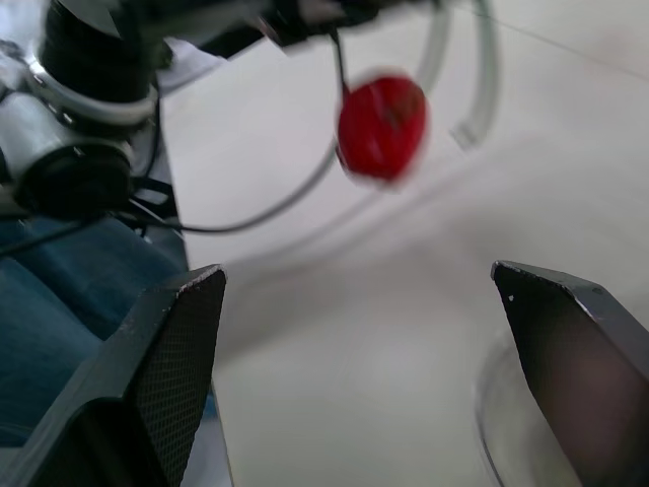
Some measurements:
Looking at this photo, what's the depth of point (17, 151)?
A. 0.140 m B. 0.222 m
Answer: B.
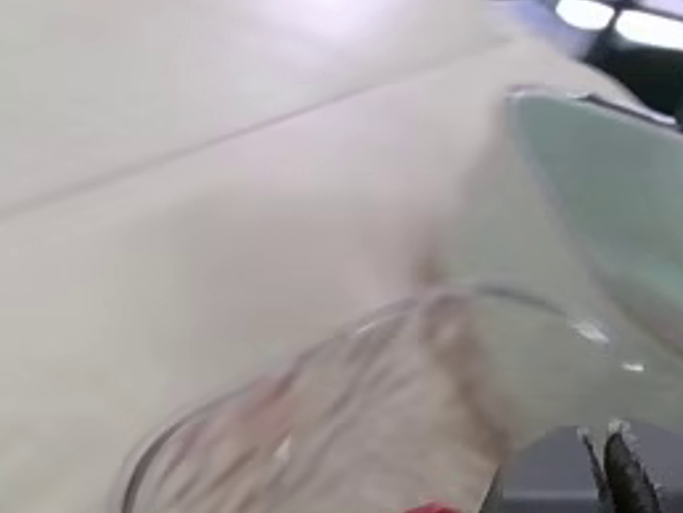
Looking at this photo, what's the depth of point (154, 234)?
A. 0.345 m B. 0.170 m
Answer: A.
